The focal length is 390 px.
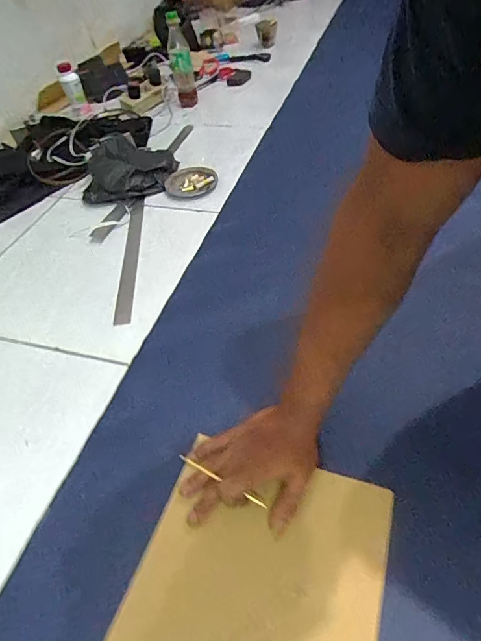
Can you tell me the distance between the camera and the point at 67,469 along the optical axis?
48.1 cm

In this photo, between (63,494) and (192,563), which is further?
(63,494)

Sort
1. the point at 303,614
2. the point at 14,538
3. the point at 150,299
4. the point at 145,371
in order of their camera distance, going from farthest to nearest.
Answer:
the point at 150,299 → the point at 145,371 → the point at 14,538 → the point at 303,614

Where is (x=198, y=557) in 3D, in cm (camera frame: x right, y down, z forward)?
(-4.3, 24.3, 38.4)

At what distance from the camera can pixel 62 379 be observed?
0.57 metres

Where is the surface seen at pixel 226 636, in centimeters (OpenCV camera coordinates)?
(-1.3, 28.9, 33.7)

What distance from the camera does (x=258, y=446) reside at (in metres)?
0.42

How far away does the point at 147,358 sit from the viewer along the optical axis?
0.57 metres

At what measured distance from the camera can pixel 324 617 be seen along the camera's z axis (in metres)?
0.34

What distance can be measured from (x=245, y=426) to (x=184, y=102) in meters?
1.06

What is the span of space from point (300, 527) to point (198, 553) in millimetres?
109

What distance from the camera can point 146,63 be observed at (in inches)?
57.05

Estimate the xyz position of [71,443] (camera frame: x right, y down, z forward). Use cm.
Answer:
(-21.8, 16.1, 50.2)

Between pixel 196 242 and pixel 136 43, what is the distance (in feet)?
4.10

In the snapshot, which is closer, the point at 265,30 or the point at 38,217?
the point at 38,217

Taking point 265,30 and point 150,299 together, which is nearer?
point 150,299

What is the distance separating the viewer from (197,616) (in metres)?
0.35

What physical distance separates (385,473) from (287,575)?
17.4cm

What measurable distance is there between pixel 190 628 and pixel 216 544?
0.07m

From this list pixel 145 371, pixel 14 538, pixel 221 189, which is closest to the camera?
pixel 14 538

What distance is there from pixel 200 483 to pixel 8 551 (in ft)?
0.73

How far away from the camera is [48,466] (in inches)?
19.06

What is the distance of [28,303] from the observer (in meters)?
0.70
